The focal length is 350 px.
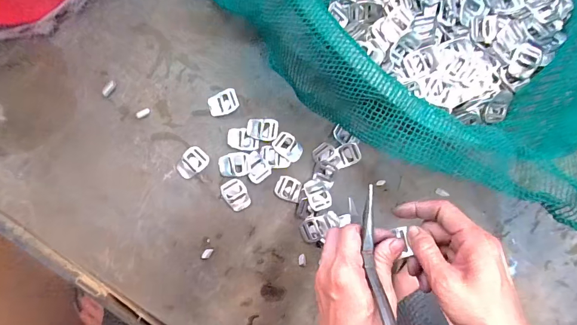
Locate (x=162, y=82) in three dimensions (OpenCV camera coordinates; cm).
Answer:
(-16.2, -10.2, 44.7)

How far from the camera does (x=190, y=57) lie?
17.86 inches

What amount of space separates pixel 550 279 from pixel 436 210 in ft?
1.082

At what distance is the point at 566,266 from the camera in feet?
1.598

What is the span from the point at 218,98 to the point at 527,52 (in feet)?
1.216

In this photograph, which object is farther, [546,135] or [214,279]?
[214,279]

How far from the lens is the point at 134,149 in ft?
1.432

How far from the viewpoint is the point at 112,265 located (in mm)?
426

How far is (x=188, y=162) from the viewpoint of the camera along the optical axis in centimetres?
43.6

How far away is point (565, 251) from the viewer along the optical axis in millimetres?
489

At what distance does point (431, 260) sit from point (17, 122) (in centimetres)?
49.0

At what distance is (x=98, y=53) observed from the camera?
1.444 feet

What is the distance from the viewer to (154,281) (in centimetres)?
42.7

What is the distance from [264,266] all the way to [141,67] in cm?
29.8

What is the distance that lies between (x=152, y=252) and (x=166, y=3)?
31.3 centimetres

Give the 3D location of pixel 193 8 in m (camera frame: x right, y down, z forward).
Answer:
(-0.122, -0.198, 0.447)

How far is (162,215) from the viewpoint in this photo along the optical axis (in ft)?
1.424

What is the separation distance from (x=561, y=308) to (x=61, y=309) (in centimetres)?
74.1

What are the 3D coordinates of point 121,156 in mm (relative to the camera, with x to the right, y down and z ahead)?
(-208, -8, 434)

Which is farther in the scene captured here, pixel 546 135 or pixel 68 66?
pixel 68 66

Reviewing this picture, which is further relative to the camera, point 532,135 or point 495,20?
point 495,20
